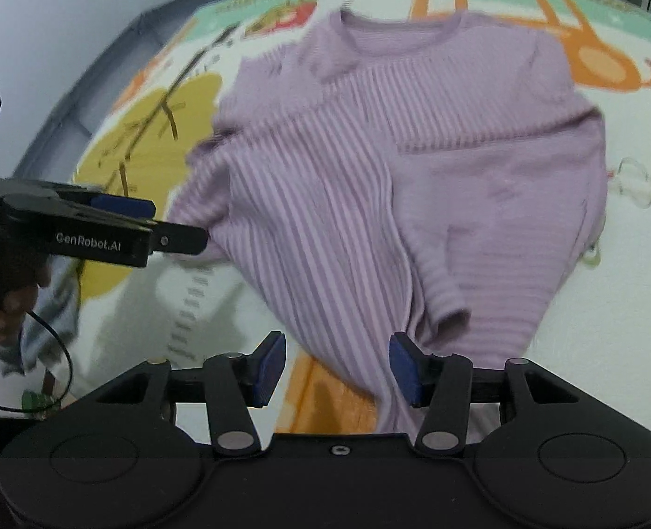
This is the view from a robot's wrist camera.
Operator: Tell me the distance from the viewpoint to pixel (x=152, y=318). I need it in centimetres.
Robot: 29.5cm.
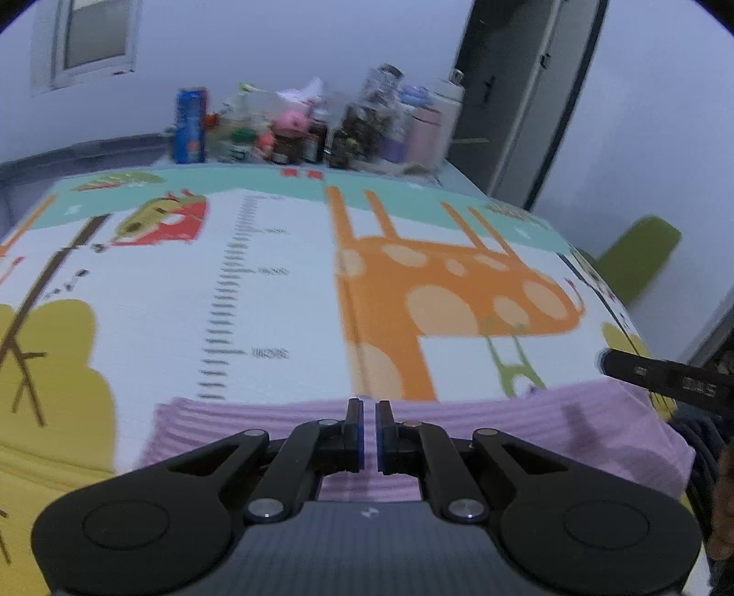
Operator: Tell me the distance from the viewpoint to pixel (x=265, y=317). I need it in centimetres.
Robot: 30.2cm.
